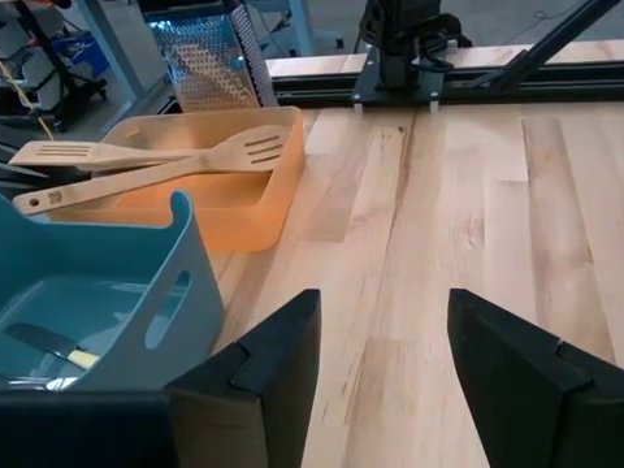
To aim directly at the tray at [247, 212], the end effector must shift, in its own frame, down.
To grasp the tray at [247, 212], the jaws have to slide left.
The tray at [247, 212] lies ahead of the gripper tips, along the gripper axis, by 28.3cm.
